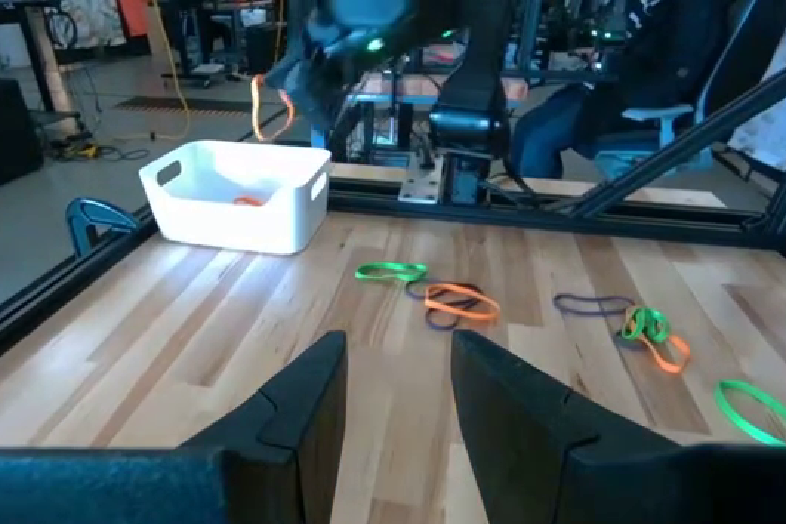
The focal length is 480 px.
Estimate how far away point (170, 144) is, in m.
3.621
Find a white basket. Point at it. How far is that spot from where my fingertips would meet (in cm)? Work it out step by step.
Where the fingertips would meet: pixel (405, 354), depth ≈ 11.0 cm
White basket: pixel (267, 172), depth ≈ 62.6 cm
Ahead = object depth - fingertip depth = 62.6 - 11.0 = 51.6 cm
Right of the fingertips ≈ -13.3 cm
Down from the fingertips ≈ -14.7 cm
Distance = √(ahead² + right² + down²) = √(51.6² + (-13.3)² + (-14.7)²) = 55.3 cm
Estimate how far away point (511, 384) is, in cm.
7.7
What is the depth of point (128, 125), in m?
3.989
